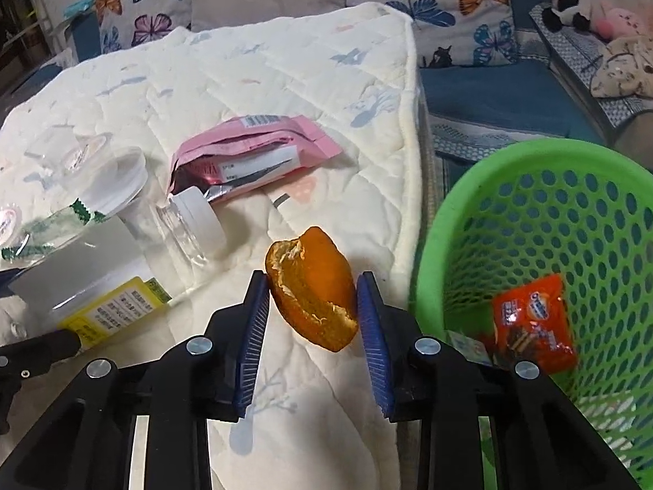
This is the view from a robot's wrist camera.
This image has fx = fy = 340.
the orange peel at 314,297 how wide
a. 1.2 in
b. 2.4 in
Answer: a
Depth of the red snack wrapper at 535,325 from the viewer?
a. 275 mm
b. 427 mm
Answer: a
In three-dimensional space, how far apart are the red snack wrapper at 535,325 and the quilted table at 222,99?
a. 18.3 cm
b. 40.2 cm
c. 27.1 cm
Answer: b
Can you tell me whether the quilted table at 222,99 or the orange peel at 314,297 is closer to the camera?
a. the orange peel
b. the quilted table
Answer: a
